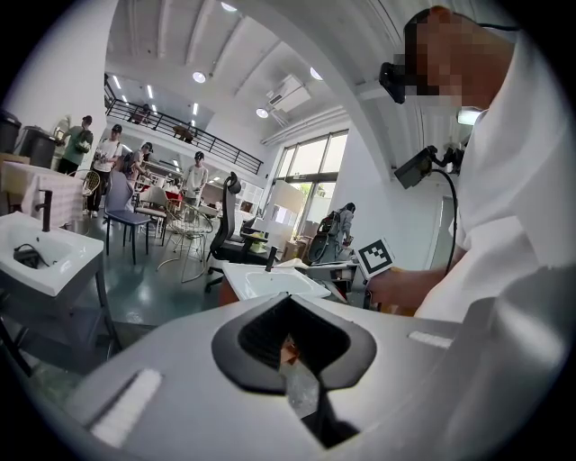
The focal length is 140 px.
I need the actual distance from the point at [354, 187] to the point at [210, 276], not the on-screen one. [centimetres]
approx 332.0 cm
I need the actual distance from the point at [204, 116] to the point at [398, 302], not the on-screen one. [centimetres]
approx 757.6 cm
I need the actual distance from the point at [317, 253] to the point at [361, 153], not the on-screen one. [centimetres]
approx 285.8 cm
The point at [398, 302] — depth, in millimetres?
I'd say 215 mm.
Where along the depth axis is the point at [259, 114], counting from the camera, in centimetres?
It's 448.8 cm away.
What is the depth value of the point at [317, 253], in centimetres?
Roughly 209.2 cm.
